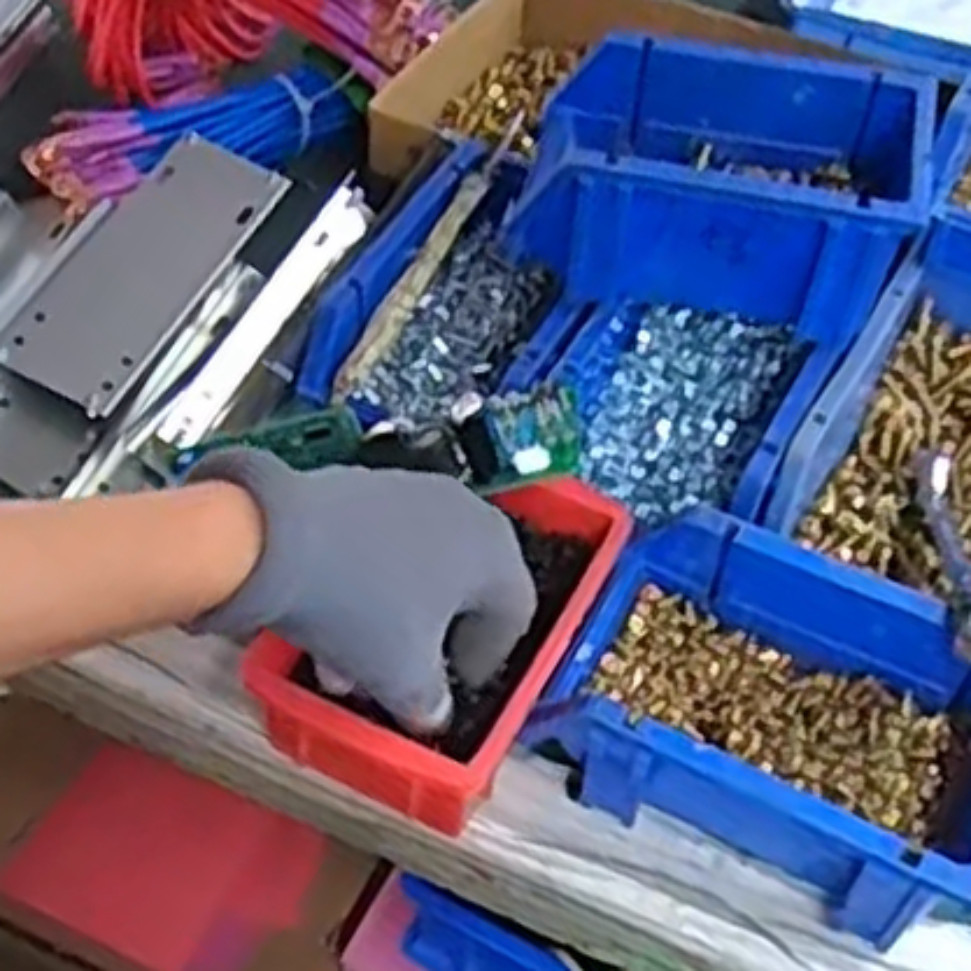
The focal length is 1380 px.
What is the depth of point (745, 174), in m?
0.546
